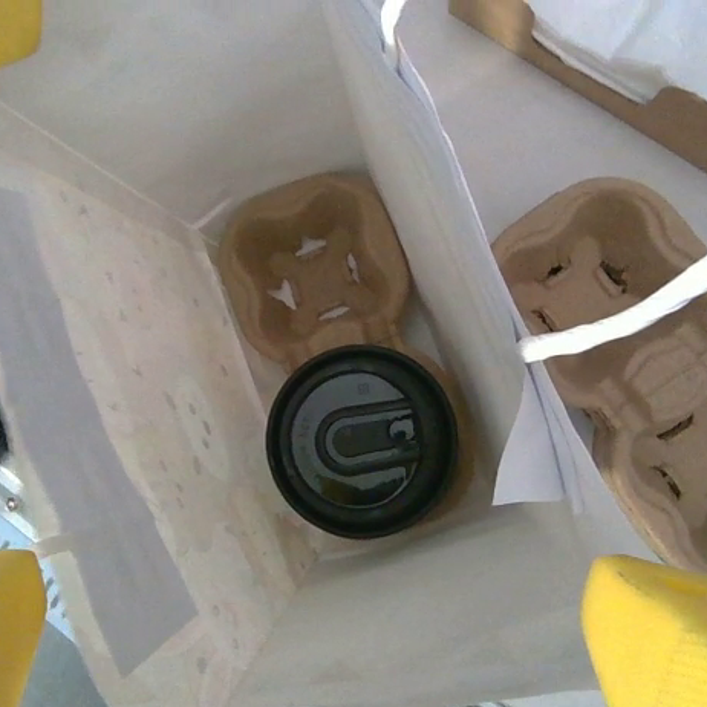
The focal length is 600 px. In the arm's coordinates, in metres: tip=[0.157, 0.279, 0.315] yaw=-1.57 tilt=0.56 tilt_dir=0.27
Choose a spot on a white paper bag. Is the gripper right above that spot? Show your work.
White paper bag: pixel (94, 459)
Going straight down, the gripper lands at: (373, 471)
Offset right in the image: about -0.076 m
Offset up in the image: about 0.012 m
Image right, in the arm's axes = (cos(yaw), sin(yaw)) = (cos(-1.57), sin(-1.57)) = (0.001, -1.000)
Image up, in the arm's axes = (-sin(yaw), cos(yaw)) = (1.000, 0.001)
Move = offset right * image right + offset up * image up = -0.076 * (0.001, -1.000) + 0.012 * (1.000, 0.001) = (0.012, 0.076) m
Goal = tip + move = (0.157, 0.279) + (0.012, 0.076) = (0.169, 0.355) m
Distance to move = sqrt(0.012^2 + 0.076^2) = 0.077 m
Lined up (within 0.02 m)? 0.077 >= 0.02, so no
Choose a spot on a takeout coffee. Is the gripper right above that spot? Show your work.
Takeout coffee: pixel (364, 441)
Going straight down, the gripper lands at: (373, 471)
Offset right in the image: about -0.004 m
Offset up in the image: about 0.013 m
Image right, in the arm's axes = (cos(yaw), sin(yaw)) = (cos(-1.57), sin(-1.57)) = (0.001, -1.000)
Image up, in the arm's axes = (-sin(yaw), cos(yaw)) = (1.000, 0.001)
Move = offset right * image right + offset up * image up = -0.004 * (0.001, -1.000) + 0.013 * (1.000, 0.001) = (0.013, 0.004) m
Goal = tip + move = (0.157, 0.279) + (0.013, 0.004) = (0.170, 0.283) m
Distance to move = sqrt(0.013^2 + 0.004^2) = 0.014 m
Lined up (within 0.02 m)? 0.014 < 0.02, so yes
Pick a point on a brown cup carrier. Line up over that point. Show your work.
Brown cup carrier: pixel (316, 285)
Going straight down, the gripper lands at: (373, 471)
Offset right in the image: about -0.043 m
Offset up in the image: about 0.107 m
Image right, in the arm's axes = (cos(yaw), sin(yaw)) = (cos(-1.57), sin(-1.57)) = (0.001, -1.000)
Image up, in the arm's axes = (-sin(yaw), cos(yaw)) = (1.000, 0.001)
Move = offset right * image right + offset up * image up = -0.043 * (0.001, -1.000) + 0.107 * (1.000, 0.001) = (0.107, 0.043) m
Goal = tip + move = (0.157, 0.279) + (0.107, 0.043) = (0.264, 0.322) m
Distance to move = sqrt(0.107^2 + 0.043^2) = 0.115 m
Lined up to begin with (within 0.02 m)? 0.115 >= 0.02, so no
